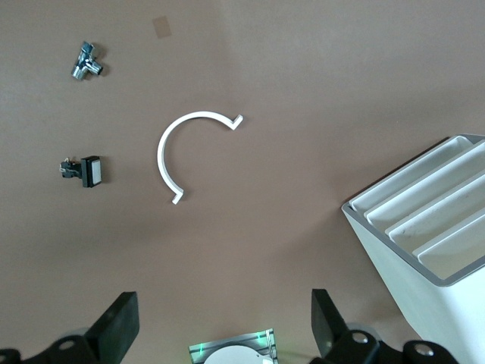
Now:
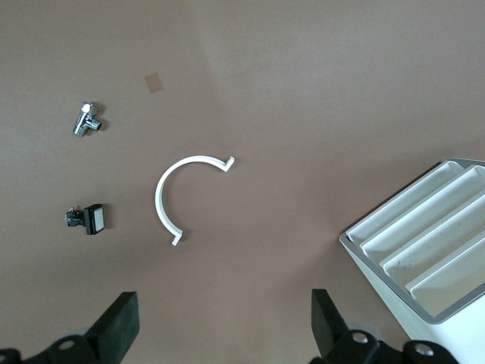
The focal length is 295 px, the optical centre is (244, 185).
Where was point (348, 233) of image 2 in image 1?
[351, 202]
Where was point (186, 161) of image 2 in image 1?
[192, 116]
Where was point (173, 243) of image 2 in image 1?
[174, 202]
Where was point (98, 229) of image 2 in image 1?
[95, 182]
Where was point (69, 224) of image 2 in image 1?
[64, 175]
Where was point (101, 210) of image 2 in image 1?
[98, 162]
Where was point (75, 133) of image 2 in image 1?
[73, 75]
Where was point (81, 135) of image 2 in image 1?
[80, 79]
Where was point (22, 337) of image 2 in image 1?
[12, 289]
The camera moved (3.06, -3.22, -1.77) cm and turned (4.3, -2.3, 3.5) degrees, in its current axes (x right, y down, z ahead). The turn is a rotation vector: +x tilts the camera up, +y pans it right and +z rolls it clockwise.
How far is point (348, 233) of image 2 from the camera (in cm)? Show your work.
Same point in image 1: (351, 202)
Lens distortion: small
Without the rotation = (351, 202) rotated by (-4.3, 2.3, -3.5) degrees = (367, 218)
Shift in x = 367 − 348 = 19 px
Pixels from centre = 367 − 244 = 123 px
Depth = (focal length × move right − pixels from centre × move ahead) / shift = (295 × 3.06 − 123 × (-1.77)) / 19 = (902.7 − (-217.71)) / 19 = 1120.41 / 19 = 59.0 cm
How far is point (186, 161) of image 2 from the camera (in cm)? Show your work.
Same point in image 1: (192, 116)
Lens distortion: small
Without the rotation = (192, 116) rotated by (-4.3, 2.3, -3.5) degrees = (201, 142)
Shift in y = 142 − 161 = -19 px
Pixels from centre = 142 − 185 = -43 px
Depth = (focal length × move down − pixels from centre × move ahead) / shift = (295 × (-3.22) − (-43) × (-1.77)) / (-19) = (-949.9 − 76.11) / (-19) = -1026.01 / (-19) = 54.0 cm
